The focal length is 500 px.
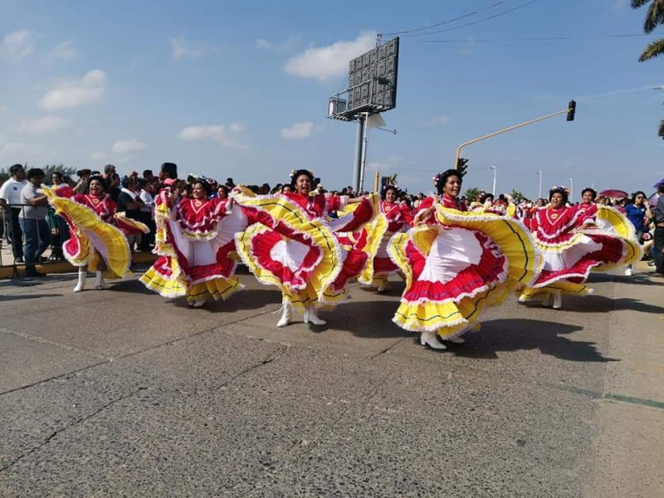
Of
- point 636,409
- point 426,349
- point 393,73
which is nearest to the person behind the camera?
point 636,409

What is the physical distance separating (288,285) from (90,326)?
2.14 m

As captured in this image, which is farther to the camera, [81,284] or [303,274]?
[81,284]

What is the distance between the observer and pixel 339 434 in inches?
118

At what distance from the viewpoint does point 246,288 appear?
314 inches

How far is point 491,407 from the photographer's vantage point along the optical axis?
11.4 ft

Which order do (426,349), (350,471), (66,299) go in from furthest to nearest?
(66,299) > (426,349) > (350,471)

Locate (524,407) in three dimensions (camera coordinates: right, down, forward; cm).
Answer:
(134, 110, 348)

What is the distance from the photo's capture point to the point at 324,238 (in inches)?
205

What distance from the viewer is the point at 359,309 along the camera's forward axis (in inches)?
259

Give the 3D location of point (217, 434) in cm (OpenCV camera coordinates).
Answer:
(-67, 110, 296)

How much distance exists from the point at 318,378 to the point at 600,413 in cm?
200

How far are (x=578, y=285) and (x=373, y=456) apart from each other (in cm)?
533

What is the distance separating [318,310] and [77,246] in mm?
3752

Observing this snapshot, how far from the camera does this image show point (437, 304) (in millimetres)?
4449

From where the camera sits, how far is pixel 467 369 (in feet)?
13.8

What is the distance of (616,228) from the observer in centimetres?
759

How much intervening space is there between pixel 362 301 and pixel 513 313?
2035 mm

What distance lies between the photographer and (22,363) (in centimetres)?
405

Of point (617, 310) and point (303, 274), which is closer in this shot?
point (303, 274)

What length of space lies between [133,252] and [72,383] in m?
6.93

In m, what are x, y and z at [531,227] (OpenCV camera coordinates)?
(3.05, -0.32, 7.64)
